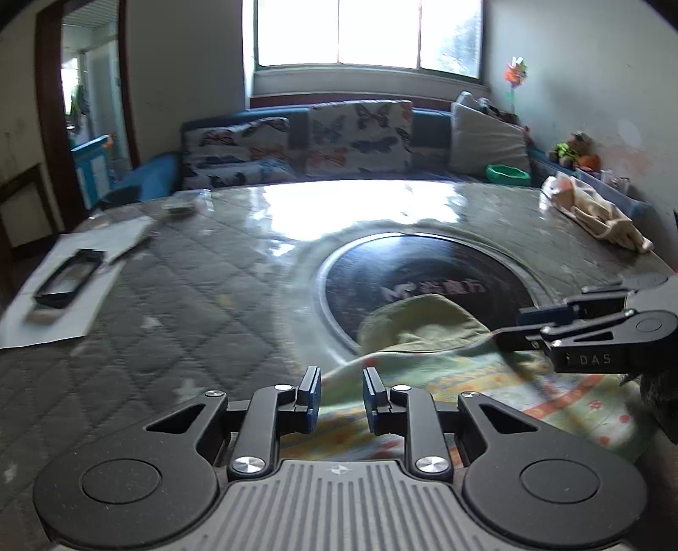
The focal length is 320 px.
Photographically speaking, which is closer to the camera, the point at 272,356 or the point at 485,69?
the point at 272,356

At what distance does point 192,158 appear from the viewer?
1480 millimetres

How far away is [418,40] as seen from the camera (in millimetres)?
2000

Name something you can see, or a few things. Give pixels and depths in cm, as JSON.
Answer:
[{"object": "black round hotplate", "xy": [424, 280], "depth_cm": 32.4}, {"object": "small patterned garment", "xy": [487, 382], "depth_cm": 19.4}, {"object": "cream garment", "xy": [593, 208], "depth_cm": 44.3}]

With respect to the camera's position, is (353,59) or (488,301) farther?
(353,59)

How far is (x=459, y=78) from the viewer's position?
2.20 meters

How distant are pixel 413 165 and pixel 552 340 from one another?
70.92 inches

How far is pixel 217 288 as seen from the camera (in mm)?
306

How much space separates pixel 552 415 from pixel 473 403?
14.4cm

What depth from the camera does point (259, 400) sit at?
0.308ft

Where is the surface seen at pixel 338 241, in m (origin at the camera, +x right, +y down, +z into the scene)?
(-0.004, -0.070, 0.382)

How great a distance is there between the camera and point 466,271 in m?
0.34

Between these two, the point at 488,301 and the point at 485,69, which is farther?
the point at 485,69

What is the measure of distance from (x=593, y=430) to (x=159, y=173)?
5.484 feet

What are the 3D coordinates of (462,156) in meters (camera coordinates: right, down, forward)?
(0.746, -0.877, 1.705)

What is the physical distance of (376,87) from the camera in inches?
83.38

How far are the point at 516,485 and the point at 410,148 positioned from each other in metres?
1.98

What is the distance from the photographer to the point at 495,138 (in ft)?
5.48
